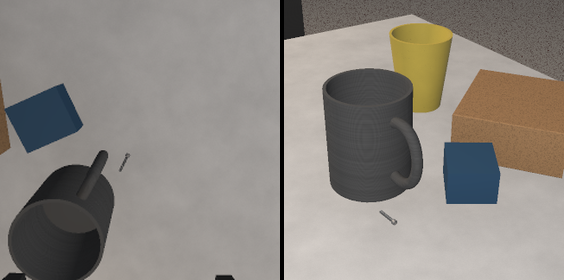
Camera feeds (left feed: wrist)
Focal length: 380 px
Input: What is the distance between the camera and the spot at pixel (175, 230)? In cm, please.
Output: 42.1 cm
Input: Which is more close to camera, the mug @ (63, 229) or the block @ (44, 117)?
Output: The block
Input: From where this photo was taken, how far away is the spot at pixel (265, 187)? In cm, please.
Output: 40.8 cm
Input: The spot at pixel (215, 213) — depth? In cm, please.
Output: 41.6 cm
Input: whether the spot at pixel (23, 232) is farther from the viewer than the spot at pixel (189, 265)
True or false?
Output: False
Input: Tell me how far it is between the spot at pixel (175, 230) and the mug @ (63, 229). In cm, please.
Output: 12.3 cm
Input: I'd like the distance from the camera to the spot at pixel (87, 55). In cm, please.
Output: 38.2 cm
